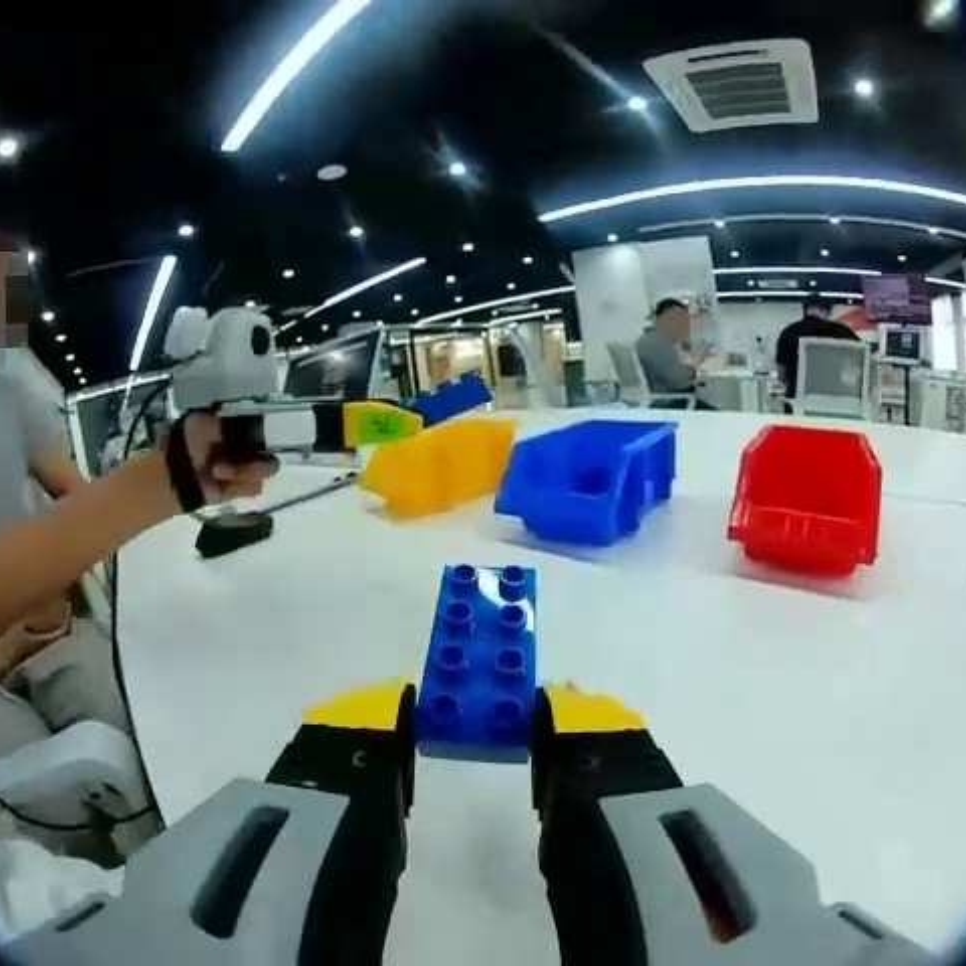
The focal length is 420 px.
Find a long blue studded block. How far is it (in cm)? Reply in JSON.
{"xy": [455, 397], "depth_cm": 26.2}
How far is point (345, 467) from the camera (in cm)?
66.4
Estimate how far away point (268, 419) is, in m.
0.232
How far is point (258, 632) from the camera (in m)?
0.259
